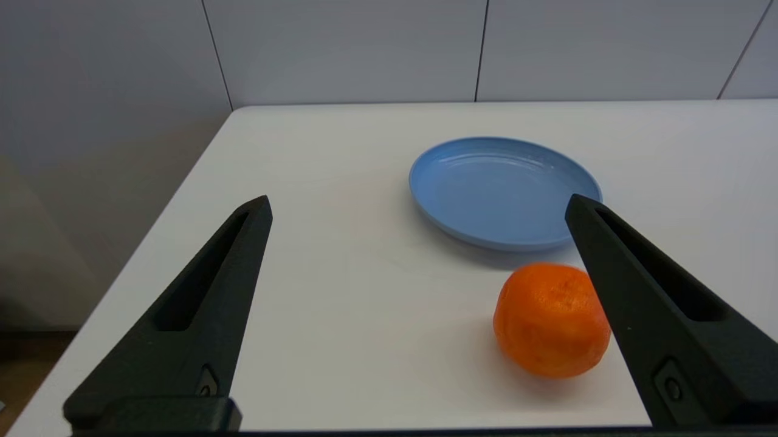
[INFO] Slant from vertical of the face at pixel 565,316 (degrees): 62
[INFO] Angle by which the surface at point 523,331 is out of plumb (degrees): 23
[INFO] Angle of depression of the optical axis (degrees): 40
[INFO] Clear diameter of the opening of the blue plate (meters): 0.19
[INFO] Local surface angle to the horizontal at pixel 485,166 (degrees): 9
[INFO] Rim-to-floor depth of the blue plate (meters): 0.02
